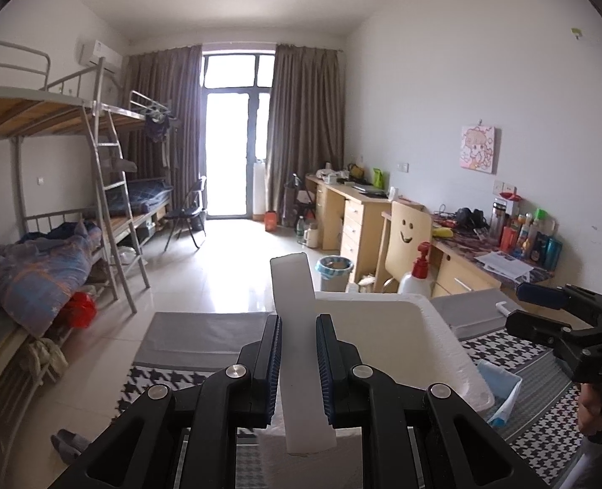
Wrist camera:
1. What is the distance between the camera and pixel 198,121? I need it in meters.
3.15 metres.
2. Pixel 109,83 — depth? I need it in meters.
2.35 metres.
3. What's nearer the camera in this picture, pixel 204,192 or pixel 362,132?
Pixel 362,132.
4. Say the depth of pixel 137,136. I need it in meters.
3.01 metres.
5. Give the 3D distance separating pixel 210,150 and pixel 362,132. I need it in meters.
2.18 metres.
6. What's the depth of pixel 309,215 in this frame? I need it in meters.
3.13 metres.
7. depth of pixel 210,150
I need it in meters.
3.50 metres.
